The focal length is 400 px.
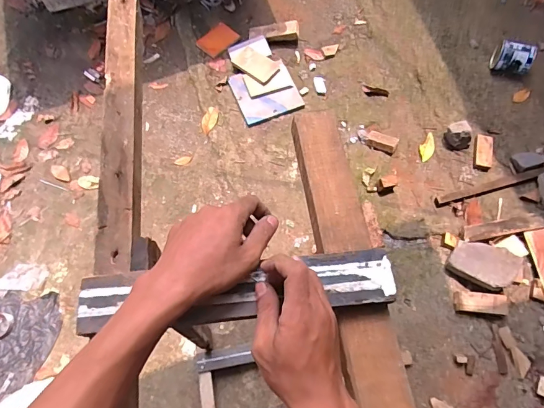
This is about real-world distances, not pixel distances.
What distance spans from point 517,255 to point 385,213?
432 mm

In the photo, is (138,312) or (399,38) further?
(399,38)

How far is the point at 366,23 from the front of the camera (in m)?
1.741

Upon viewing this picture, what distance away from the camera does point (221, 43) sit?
67.93 inches

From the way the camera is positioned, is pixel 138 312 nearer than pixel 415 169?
Yes

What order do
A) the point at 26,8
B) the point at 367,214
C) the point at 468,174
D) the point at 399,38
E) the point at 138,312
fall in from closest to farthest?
the point at 138,312 → the point at 367,214 → the point at 468,174 → the point at 399,38 → the point at 26,8

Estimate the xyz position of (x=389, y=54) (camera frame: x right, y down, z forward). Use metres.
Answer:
(0.494, -0.631, 1.666)

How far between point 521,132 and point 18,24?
2240mm

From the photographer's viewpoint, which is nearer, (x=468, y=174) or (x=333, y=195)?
(x=333, y=195)

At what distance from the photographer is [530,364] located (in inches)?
48.42

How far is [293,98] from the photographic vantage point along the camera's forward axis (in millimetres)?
1609

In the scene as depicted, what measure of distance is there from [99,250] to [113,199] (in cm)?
6.1

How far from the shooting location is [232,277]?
0.355m

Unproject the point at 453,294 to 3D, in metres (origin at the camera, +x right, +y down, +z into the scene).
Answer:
(0.599, 0.298, 1.307)

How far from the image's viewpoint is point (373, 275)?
0.409 m

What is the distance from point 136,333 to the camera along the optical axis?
31.0 cm

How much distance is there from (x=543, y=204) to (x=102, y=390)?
4.969ft

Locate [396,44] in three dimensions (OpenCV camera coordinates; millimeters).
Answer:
(529, -678, 1679)

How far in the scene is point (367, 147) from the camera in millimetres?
1526

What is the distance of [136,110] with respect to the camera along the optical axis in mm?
527

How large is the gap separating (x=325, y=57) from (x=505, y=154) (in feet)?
2.641

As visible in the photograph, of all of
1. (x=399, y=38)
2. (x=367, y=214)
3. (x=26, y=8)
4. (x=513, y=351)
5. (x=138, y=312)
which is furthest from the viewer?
(x=26, y=8)

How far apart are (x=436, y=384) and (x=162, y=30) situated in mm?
1784
